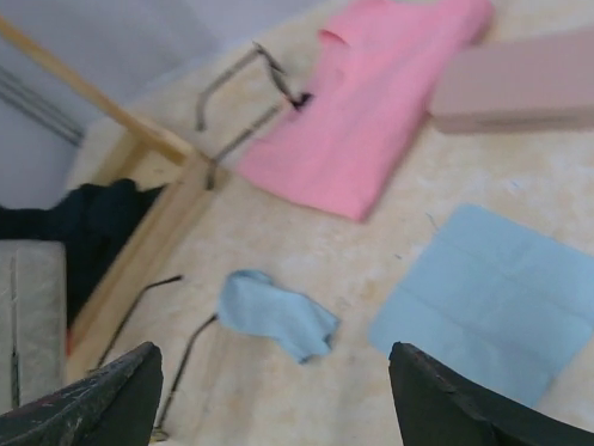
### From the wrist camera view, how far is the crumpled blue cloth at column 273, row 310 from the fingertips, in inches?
Distance is 11.4 inches.

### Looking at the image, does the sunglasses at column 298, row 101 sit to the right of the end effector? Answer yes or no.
yes

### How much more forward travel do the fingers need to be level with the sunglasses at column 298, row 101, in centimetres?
41.2 centimetres or so.

